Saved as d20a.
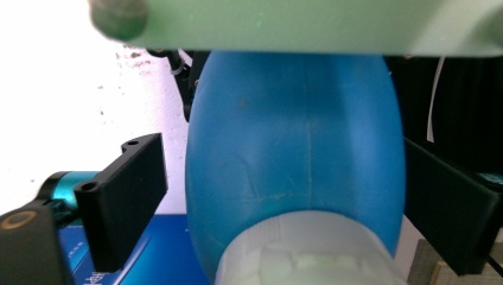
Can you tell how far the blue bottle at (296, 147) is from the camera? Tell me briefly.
Depth: 0.059 metres.
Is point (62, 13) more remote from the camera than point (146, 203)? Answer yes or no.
yes
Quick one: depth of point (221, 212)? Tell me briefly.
About 0.064 metres.
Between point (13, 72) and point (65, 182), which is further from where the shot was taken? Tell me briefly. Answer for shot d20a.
Point (13, 72), I'd say.
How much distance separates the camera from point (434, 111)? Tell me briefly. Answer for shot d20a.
That's 0.362 metres.
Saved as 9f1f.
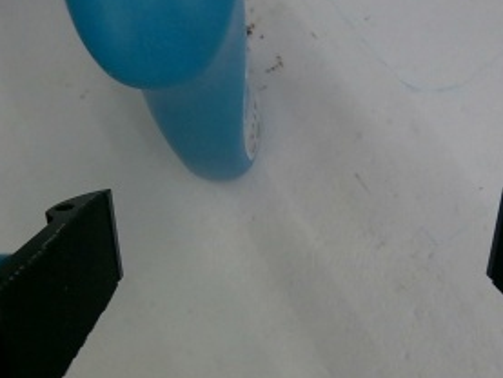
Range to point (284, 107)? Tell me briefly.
It's 0.260 metres away.
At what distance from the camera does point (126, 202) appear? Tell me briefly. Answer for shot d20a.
Maybe 0.079 metres.
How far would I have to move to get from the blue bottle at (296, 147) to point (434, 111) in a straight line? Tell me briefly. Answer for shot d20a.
Roughly 0.394 metres.
